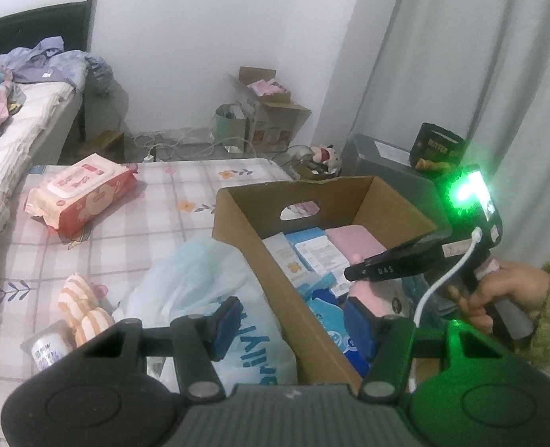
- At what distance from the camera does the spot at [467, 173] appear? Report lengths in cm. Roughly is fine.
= 22
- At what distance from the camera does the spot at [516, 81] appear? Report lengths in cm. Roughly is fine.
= 79
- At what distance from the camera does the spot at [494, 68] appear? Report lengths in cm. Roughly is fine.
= 88
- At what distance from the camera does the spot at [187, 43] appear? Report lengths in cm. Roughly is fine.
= 147
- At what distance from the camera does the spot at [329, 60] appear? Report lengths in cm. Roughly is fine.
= 140
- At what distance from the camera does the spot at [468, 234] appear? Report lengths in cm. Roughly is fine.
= 22
